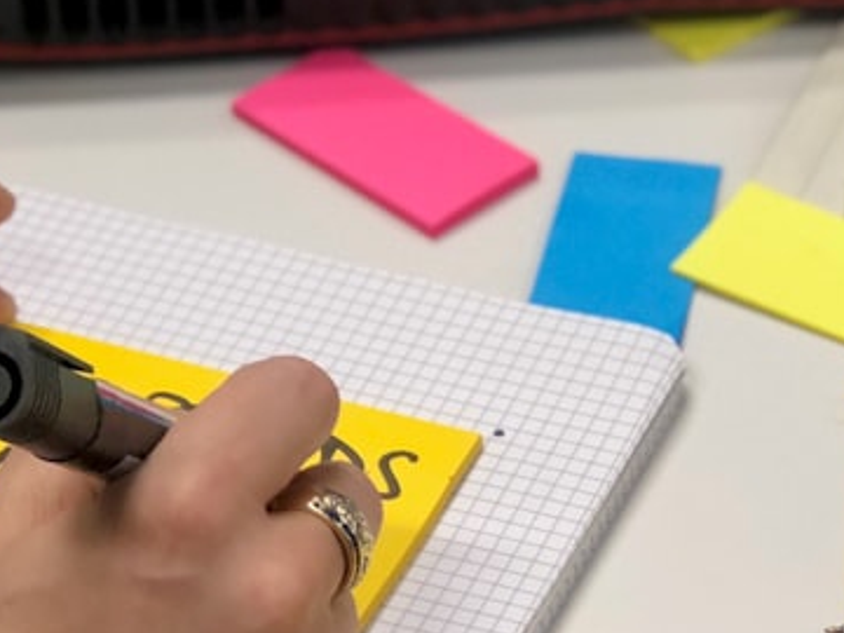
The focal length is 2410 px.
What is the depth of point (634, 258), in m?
0.81
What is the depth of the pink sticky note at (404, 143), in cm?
85.0
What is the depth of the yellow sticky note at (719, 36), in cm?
90.2
